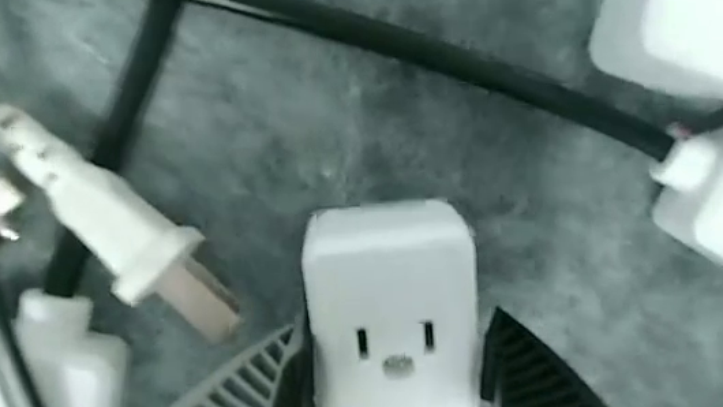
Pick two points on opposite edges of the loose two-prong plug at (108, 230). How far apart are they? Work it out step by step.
Actual span: about 5.2 cm
Edge pixels: (11, 162), (239, 321)
Span in the image = sqrt((239 - 11)^2 + (321 - 162)^2) = 278 px
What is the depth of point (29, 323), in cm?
11.1
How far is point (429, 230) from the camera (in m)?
0.102
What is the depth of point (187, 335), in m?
0.125
